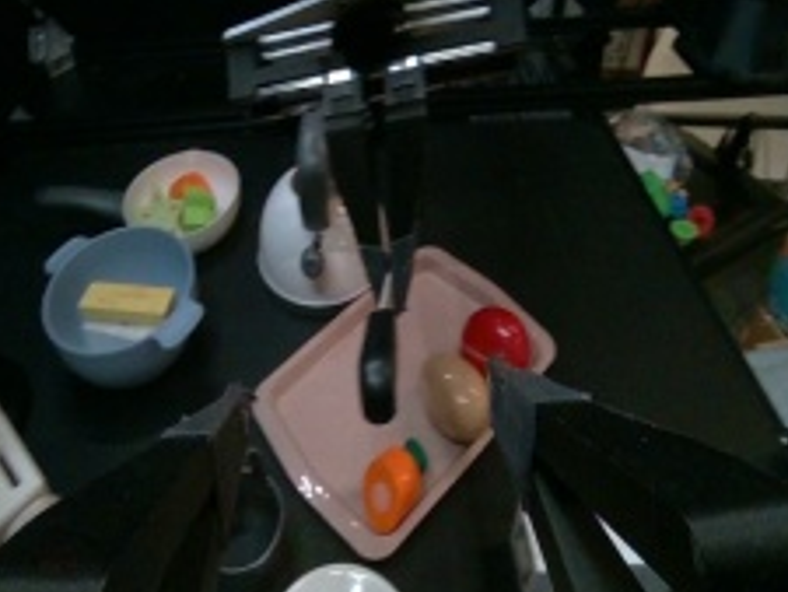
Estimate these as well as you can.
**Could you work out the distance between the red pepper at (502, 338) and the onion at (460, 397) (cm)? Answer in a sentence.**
The segment joining the red pepper at (502, 338) and the onion at (460, 397) has a length of 5.0 cm.

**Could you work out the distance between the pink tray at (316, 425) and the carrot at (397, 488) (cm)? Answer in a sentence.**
The segment joining the pink tray at (316, 425) and the carrot at (397, 488) has a length of 8.4 cm.

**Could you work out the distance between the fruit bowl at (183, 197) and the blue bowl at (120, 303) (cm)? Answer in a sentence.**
The segment joining the fruit bowl at (183, 197) and the blue bowl at (120, 303) has a length of 11.9 cm.

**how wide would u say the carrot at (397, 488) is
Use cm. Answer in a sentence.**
A gripper closing on the carrot at (397, 488) needs an opening of about 3.6 cm.

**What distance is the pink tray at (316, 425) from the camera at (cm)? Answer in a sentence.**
The camera is separated from the pink tray at (316, 425) by 40.9 cm.

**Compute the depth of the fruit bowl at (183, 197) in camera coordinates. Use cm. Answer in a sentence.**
The distance between the camera and the fruit bowl at (183, 197) comes out to 52.1 cm.

